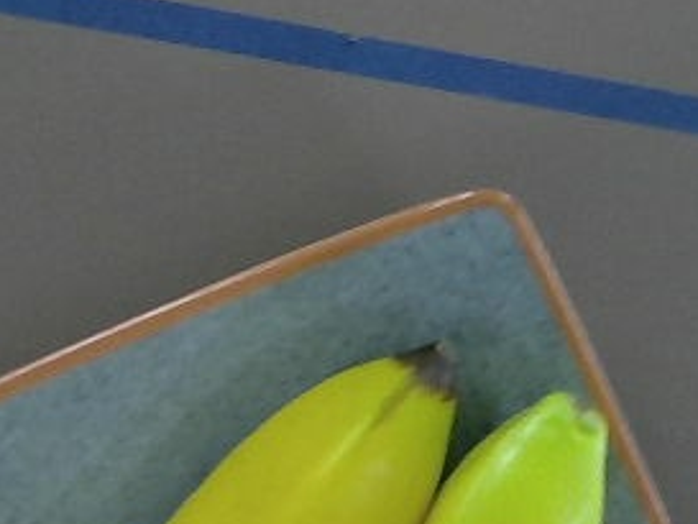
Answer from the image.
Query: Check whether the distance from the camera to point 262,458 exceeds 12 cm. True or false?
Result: true
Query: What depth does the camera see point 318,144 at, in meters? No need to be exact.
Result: 0.30 m
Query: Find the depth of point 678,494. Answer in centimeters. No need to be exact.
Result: 31 cm
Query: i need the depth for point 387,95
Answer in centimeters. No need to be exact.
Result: 30 cm
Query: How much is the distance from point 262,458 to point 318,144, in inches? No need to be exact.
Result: 4 in
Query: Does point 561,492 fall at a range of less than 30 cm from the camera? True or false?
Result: true
